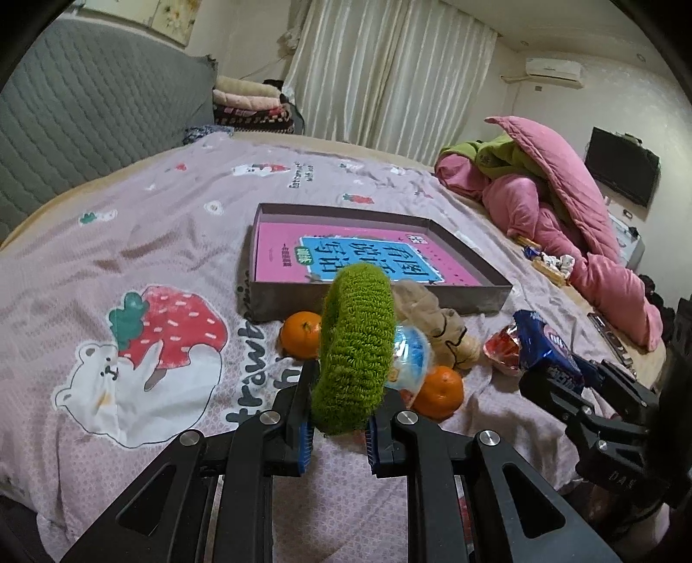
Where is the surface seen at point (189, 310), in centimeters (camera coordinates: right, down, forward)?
(-12.6, 1.1, 19.5)

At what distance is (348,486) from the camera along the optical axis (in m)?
0.125

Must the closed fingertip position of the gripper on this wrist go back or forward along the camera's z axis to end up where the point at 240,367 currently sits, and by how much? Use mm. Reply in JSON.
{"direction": "forward", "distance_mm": 43}

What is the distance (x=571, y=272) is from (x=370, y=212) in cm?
52.8

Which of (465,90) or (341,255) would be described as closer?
(341,255)

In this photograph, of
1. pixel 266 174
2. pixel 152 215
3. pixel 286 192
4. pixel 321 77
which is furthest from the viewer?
pixel 321 77

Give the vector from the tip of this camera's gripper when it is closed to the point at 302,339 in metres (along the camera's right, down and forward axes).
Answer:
(-0.028, -0.004, 0.061)

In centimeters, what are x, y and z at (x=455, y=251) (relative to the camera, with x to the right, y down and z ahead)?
(18.2, -7.3, 39.7)

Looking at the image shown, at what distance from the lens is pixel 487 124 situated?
249.4cm

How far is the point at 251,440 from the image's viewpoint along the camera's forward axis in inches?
2.66

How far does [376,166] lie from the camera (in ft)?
2.813

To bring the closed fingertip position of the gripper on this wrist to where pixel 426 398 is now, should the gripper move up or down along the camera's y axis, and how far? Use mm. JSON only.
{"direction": "down", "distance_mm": 35}

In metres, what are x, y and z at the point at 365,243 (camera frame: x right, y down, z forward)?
(0.034, -0.078, 0.379)

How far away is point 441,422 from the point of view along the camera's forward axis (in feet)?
0.545

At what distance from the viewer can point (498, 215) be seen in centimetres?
72.9

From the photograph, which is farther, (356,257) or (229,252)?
(356,257)

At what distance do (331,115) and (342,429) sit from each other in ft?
9.822

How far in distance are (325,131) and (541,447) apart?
3.006 m

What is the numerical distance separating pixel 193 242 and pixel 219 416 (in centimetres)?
24.3

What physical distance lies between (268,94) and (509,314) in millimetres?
2033

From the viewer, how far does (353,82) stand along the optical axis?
2.084 meters

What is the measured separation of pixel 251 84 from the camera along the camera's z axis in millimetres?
1380

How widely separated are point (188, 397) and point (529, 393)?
0.212m

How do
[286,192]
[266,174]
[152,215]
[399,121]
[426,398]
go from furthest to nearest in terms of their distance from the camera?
[399,121], [266,174], [286,192], [152,215], [426,398]

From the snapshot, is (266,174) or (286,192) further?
(266,174)

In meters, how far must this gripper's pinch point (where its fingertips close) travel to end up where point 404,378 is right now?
0.039

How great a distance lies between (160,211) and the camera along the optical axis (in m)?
0.330
